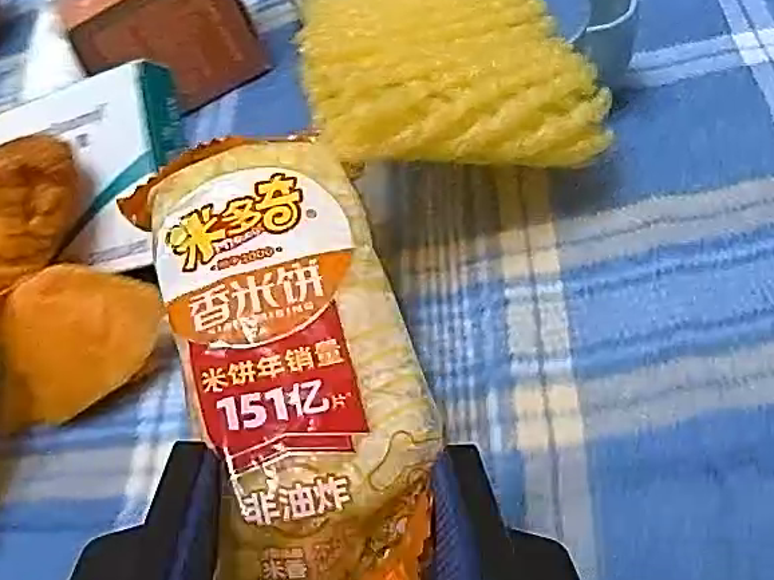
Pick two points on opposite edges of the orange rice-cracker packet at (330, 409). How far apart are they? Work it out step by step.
Physical size ≈ 3.6 cm
Opposite edges: (198, 428), (431, 395)
Size in the image = √((431 - 198)² + (428 - 395)²) = 235 px
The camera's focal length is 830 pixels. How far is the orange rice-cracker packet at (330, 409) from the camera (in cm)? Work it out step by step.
Distance from the camera = focal length · physical size / size in the image = 830 · 3.6 / 235 = 12.7 cm
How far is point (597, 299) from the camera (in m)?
0.155
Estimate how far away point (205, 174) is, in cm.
14.7
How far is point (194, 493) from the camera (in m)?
0.104
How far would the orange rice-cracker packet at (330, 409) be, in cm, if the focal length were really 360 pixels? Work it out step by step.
Distance from the camera = focal length · physical size / size in the image = 360 · 3.6 / 235 = 5.5 cm
